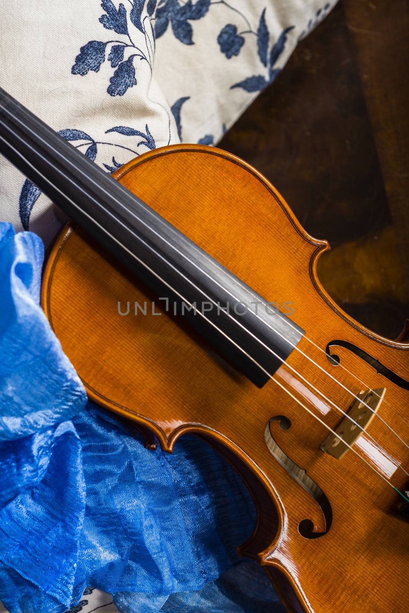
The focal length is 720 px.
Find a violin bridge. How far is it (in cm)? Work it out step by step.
Pixel: (354, 422)
Opposite edges: (329, 454), (381, 387)
Size in the image = sqrt((381 - 329)^2 + (454 - 387)^2) = 85 px
Real size: about 4.0 cm
Distance from the camera = focal length * real size / size in the image = 720 * 4.0 / 85 = 33.9 cm
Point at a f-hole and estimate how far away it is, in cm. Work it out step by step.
Pixel: (300, 479)
Opposite edges: (270, 418), (324, 534)
Size in the image = sqrt((324 - 270)^2 + (534 - 418)^2) = 128 px
Real size: about 6.1 cm
Distance from the camera = focal length * real size / size in the image = 720 * 6.1 / 128 = 34.3 cm
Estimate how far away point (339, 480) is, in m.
0.349
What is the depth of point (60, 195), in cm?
33.4
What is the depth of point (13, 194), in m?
0.361
